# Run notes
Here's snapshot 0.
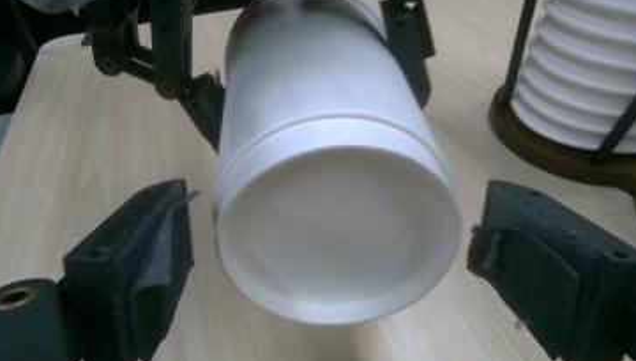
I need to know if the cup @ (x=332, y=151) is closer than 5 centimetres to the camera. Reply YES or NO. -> NO.
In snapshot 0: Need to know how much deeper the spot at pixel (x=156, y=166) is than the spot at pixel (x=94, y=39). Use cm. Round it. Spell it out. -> Eleven centimetres.
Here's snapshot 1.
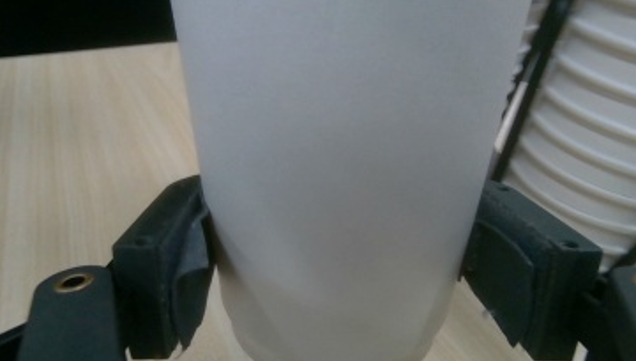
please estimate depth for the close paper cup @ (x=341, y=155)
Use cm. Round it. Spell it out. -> Six centimetres.
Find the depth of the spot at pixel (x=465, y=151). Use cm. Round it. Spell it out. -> Six centimetres.
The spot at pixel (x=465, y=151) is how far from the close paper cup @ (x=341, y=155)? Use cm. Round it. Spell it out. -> Two centimetres.
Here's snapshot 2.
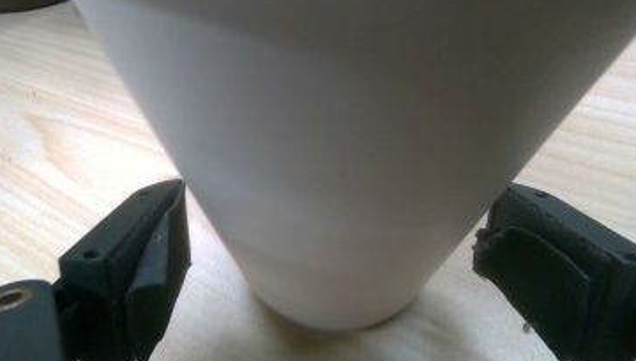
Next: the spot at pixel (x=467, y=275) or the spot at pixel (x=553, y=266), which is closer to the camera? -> The spot at pixel (x=553, y=266).
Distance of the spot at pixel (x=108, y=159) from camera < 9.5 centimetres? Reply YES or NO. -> NO.
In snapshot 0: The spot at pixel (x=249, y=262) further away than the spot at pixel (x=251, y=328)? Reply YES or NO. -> NO.
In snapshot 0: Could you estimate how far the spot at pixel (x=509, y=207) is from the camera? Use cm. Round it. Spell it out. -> Eight centimetres.
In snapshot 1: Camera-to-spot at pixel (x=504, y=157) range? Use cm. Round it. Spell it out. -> Twenty-one centimetres.
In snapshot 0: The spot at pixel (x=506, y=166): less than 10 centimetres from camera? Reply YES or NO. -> NO.
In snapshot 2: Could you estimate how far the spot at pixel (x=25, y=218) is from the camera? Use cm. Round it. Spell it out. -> Fourteen centimetres.
